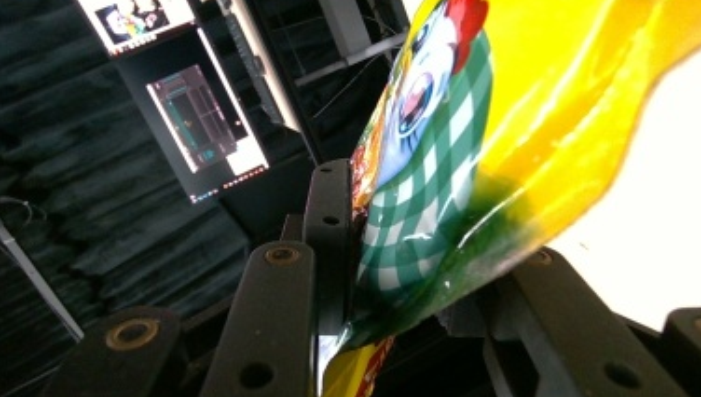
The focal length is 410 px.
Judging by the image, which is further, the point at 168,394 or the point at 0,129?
the point at 0,129

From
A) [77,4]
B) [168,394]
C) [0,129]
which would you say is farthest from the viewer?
[0,129]

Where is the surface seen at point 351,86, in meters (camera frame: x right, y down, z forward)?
(0.005, -0.547, 1.977)

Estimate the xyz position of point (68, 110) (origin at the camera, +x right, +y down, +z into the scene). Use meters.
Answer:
(-1.424, -0.442, 2.050)

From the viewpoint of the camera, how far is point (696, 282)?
314mm

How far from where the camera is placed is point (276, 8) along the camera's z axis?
6.097 feet

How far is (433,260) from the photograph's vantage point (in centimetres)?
6.8

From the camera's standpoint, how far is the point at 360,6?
1730 mm

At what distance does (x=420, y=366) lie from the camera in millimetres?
1472

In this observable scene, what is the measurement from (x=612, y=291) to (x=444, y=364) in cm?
119.0

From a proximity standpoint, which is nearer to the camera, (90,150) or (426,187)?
(426,187)

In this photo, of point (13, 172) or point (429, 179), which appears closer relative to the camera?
point (429, 179)

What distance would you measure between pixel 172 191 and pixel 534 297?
2.38m

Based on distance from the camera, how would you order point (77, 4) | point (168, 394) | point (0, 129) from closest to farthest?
point (168, 394) < point (77, 4) < point (0, 129)

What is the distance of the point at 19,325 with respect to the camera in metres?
2.27

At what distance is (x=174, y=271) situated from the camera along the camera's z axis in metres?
2.35

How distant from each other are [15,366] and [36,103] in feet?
4.94

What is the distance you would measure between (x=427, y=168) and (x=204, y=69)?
1.78 meters

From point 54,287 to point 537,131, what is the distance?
2.82 m

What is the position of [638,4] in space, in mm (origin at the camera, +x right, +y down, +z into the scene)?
(30, -20, 42)

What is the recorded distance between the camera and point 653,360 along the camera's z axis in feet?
0.17

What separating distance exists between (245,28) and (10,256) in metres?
1.91

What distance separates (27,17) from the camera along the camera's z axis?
1918 mm
